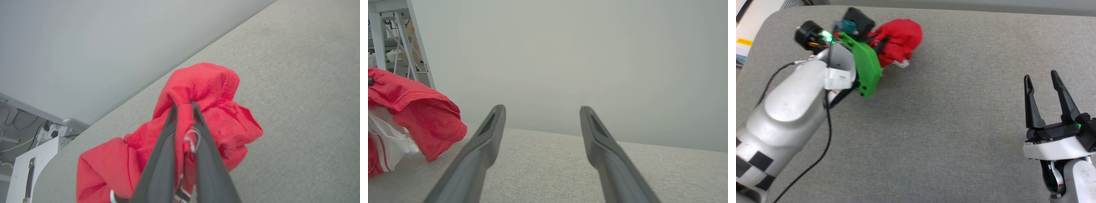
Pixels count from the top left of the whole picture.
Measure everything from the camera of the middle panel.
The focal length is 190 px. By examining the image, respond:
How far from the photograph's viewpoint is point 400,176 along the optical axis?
11.57 inches

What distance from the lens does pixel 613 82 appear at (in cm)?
53.1

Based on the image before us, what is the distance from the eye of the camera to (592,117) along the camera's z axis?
0.100 meters

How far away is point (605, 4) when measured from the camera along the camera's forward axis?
0.457 m

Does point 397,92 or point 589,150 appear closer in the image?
point 589,150

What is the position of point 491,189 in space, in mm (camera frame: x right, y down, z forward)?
(-82, 127, 271)

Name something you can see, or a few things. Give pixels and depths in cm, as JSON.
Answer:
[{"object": "garment", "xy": [418, 109], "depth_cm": 27.7}, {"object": "white sleeve", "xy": [380, 136], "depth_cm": 25.7}, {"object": "worktop", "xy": [541, 193], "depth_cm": 26.6}]

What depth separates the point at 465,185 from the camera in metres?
0.065

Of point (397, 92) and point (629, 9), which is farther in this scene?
point (629, 9)

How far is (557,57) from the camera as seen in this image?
54.7 centimetres

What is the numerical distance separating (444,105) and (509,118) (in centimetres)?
39.8

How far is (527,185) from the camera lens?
0.913ft

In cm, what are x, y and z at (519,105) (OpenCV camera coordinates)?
(-10.1, 1.3, 66.1)

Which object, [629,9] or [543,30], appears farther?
[543,30]

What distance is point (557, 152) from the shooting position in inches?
13.99

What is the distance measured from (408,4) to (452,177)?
82.8 centimetres

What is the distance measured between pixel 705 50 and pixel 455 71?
75.9 centimetres

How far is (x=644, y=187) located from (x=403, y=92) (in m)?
0.285
